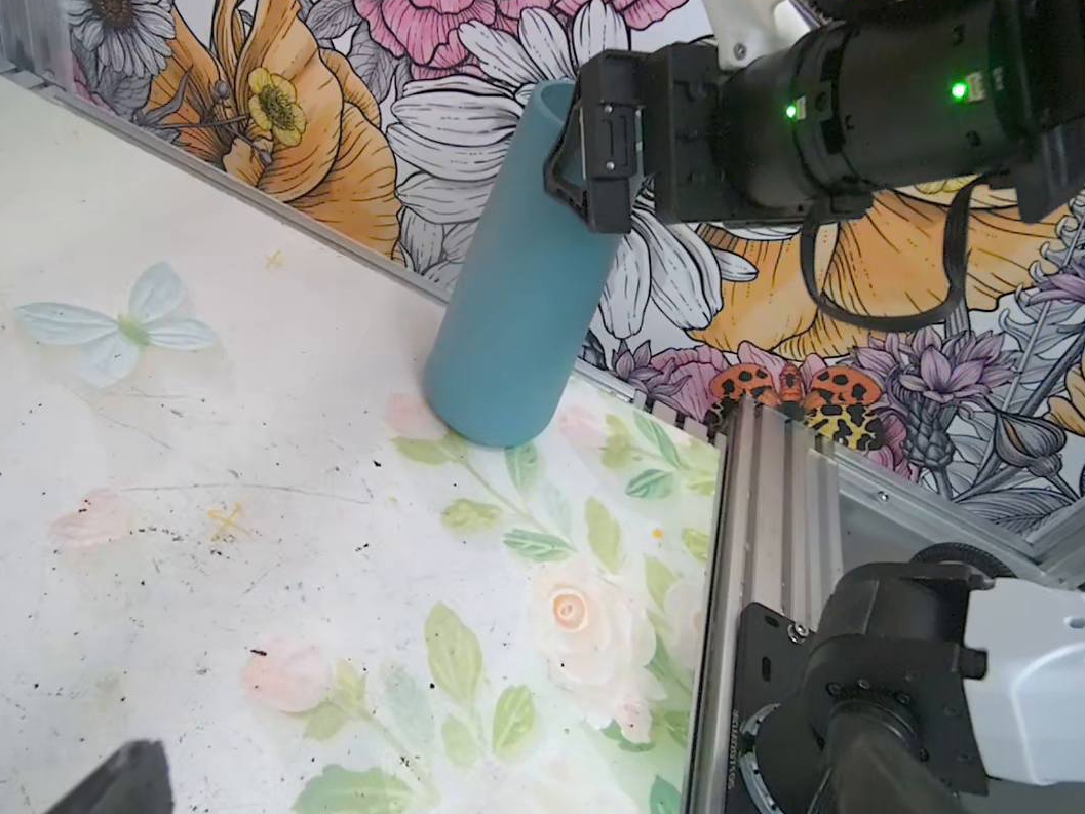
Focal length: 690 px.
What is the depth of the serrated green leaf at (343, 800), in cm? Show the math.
True size ≈ 5.0 cm
Opposite edges: (299, 796), (408, 808)
Size in the image = √((408 − 299)² + (808 − 796)²) = 110 px
Depth = focal length × true size ÷ size in the image = 690 × 5.0 ÷ 110 = 31.4 cm
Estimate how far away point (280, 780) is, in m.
0.314
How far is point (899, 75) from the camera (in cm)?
21.0
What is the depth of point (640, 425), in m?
0.556
